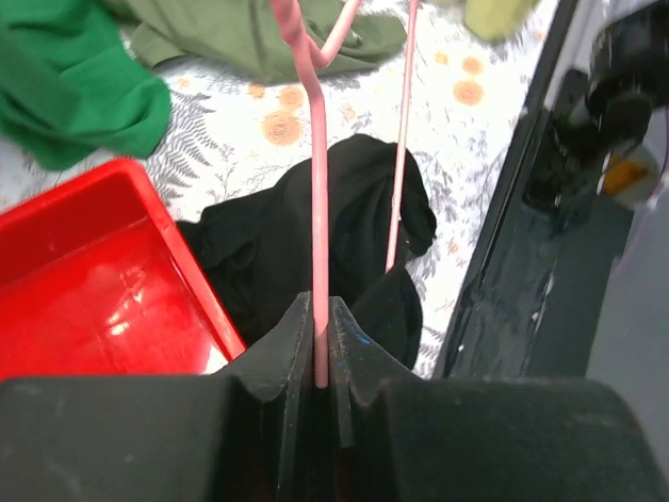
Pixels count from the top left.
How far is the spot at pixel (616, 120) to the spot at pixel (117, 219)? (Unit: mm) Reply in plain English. The real-world distance between the spot at pixel (616, 120) and the spot at pixel (117, 219) is approximately 458 millimeters.
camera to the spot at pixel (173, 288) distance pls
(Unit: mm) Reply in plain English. In this image, the depth of the spot at pixel (173, 288) is roughly 377 millimeters.
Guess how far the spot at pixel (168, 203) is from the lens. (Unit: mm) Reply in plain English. From the viewpoint of this photo, the spot at pixel (168, 203) is 407 millimeters away.
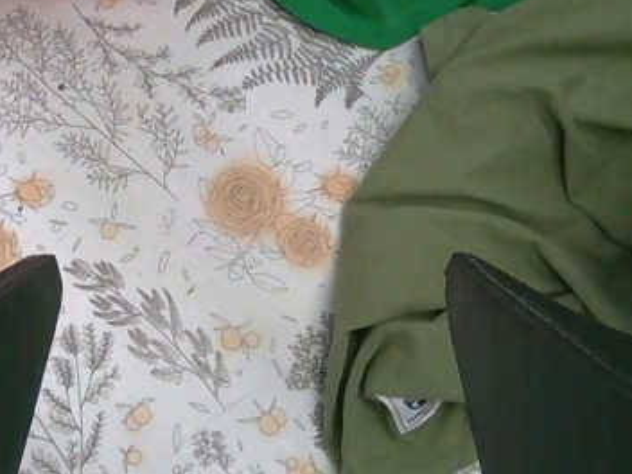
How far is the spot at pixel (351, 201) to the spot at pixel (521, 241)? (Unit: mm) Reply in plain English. The real-world distance between the spot at pixel (351, 201) and the spot at pixel (521, 241) is approximately 93 millimeters.
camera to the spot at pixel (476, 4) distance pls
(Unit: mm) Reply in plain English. In this image, the depth of the spot at pixel (476, 4) is roughly 446 millimeters.
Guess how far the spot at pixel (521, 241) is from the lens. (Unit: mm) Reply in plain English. From the viewpoint of this photo, the spot at pixel (521, 241) is 376 millimeters away.
